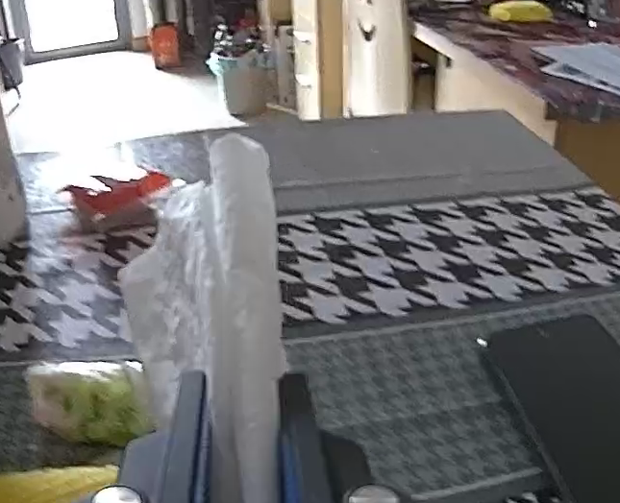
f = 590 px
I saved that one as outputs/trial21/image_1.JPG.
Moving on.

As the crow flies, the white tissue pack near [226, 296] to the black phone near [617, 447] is 0.20 metres.
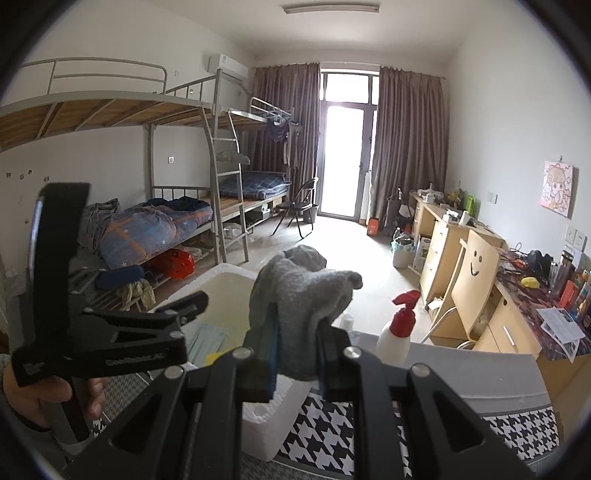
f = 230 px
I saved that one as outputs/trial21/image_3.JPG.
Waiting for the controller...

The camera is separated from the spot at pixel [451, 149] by 2.48 metres.
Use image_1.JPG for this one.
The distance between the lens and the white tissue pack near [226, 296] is 0.12 metres.
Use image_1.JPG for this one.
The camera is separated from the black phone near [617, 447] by 0.22 metres.
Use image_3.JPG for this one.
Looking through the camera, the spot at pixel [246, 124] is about 2.52 metres away.
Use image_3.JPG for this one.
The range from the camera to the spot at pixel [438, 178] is 2.86 metres.
